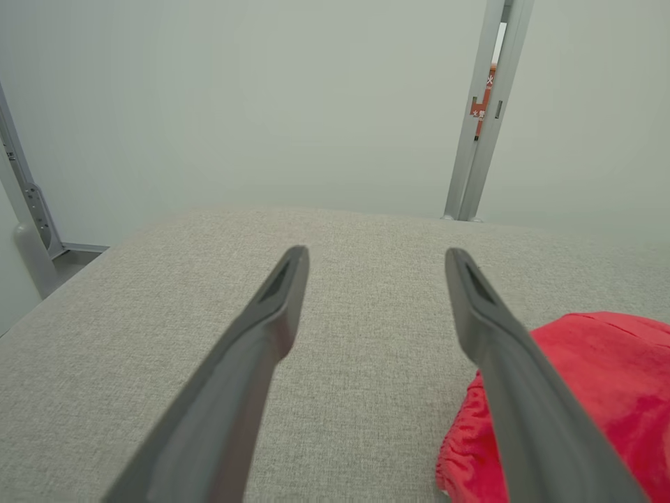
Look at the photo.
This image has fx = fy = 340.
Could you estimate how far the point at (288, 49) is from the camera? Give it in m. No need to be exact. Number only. 0.64
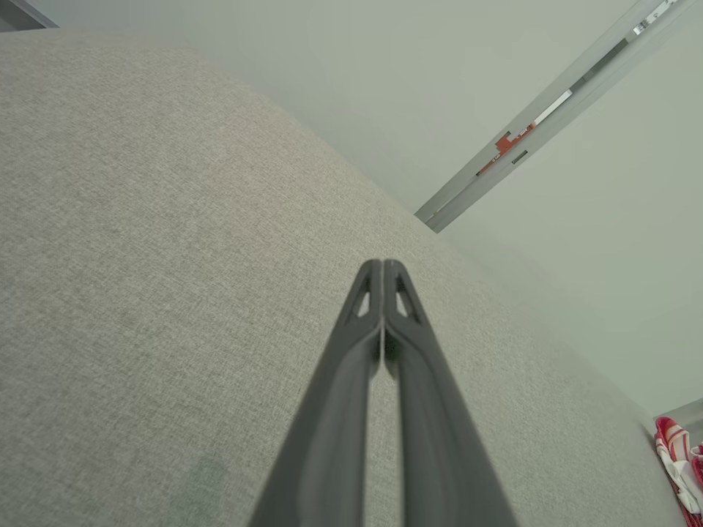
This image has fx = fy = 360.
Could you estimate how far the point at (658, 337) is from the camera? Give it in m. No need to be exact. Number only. 0.87
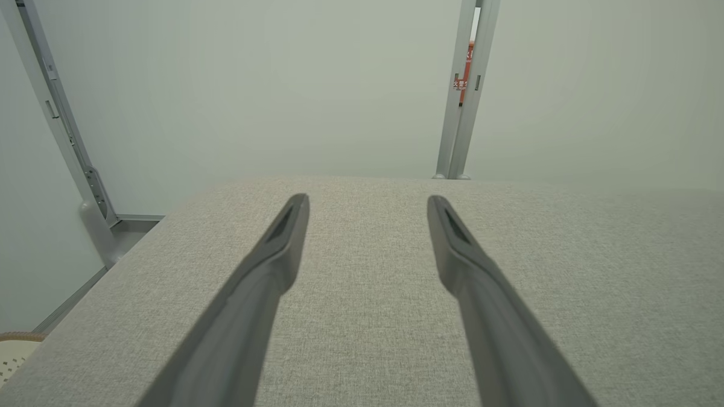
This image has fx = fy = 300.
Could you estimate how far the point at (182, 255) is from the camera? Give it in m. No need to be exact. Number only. 0.32
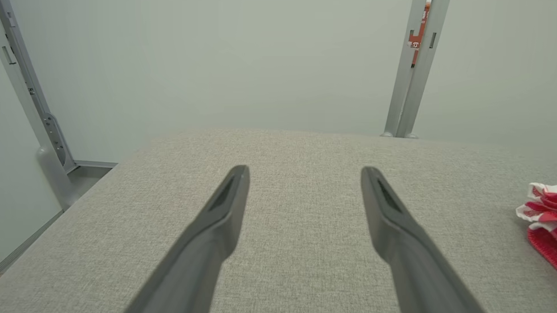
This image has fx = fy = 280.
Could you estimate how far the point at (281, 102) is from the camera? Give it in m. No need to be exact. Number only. 0.75
